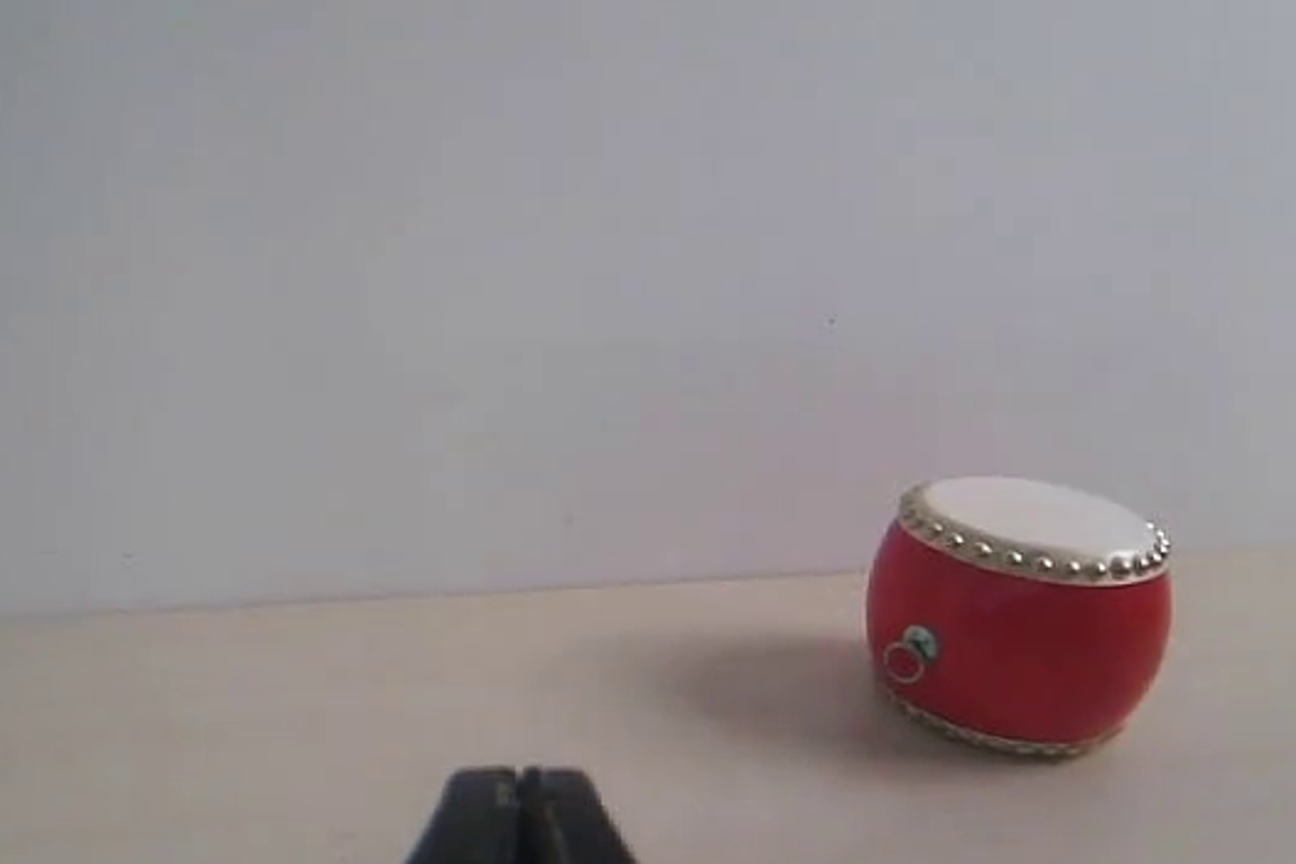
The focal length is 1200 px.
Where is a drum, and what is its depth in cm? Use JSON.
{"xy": [1019, 617], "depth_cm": 53.5}
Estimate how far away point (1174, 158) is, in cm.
70.2
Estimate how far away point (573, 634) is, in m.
0.677
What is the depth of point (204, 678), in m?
0.613
